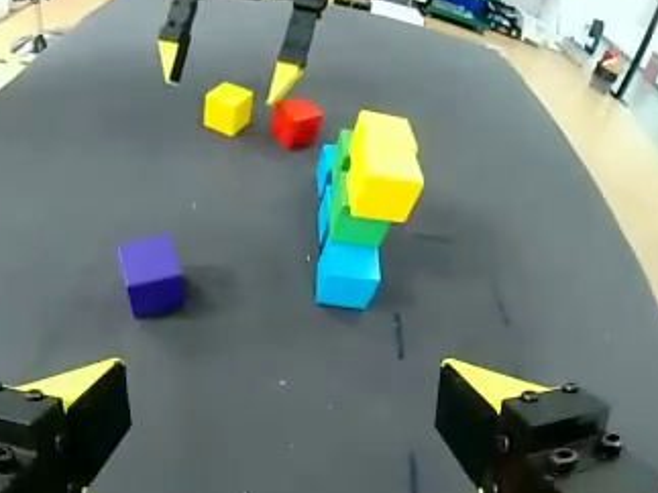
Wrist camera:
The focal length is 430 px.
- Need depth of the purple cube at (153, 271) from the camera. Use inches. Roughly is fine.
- The depth is 8 in.
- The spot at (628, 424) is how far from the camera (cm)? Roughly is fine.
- It's roughly 24 cm from the lens.
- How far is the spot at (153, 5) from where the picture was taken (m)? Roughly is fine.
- I'd estimate 0.51 m.
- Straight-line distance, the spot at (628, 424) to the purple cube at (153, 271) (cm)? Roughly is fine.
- That's roughly 33 cm.
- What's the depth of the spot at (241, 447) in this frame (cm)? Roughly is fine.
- Estimated at 19 cm.
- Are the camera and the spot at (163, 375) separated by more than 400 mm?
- No.
